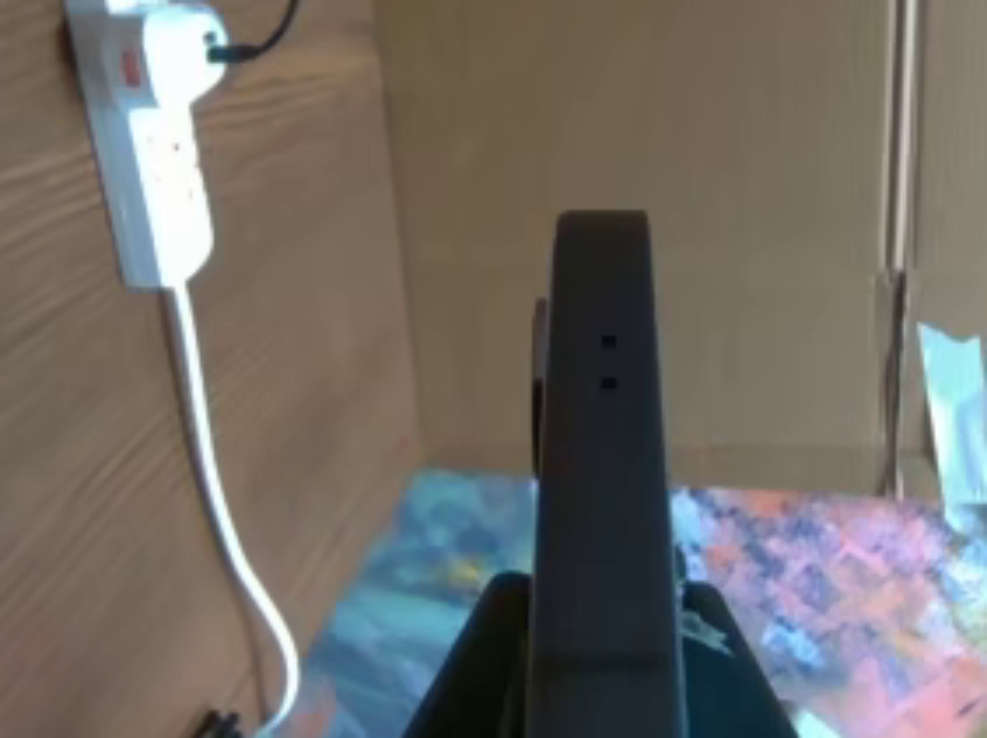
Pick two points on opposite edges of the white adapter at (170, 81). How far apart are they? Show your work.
Actual size ≈ 6.8 cm
Edge pixels: (84, 100), (221, 71)
Size in the image = √((221 - 84)² + (100 - 71)²) = 140 px
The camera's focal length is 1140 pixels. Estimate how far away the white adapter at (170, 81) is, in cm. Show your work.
Distance from the camera = focal length × actual size / size in the image = 1140 × 6.8 / 140 = 55.4 cm
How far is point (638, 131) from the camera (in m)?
0.96
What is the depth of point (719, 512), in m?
1.08
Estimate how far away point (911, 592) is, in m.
1.08
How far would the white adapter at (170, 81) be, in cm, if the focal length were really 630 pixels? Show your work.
Distance from the camera = focal length × actual size / size in the image = 630 × 6.8 / 140 = 30.6 cm
